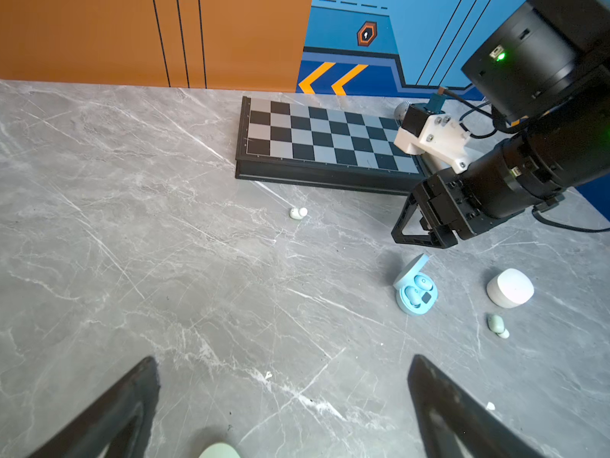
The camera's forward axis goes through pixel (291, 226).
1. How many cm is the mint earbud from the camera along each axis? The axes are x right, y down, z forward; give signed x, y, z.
27.1, 12.1, 32.7
